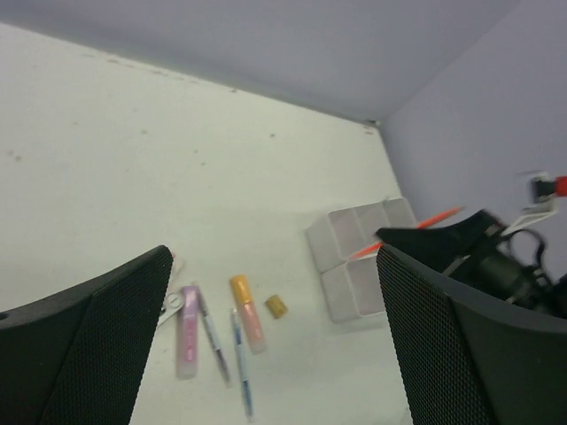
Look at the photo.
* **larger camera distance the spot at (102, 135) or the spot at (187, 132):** spot at (187, 132)
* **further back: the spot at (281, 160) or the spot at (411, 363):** spot at (281, 160)
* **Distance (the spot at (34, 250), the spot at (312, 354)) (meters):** 0.417
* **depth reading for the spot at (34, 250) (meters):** 0.418
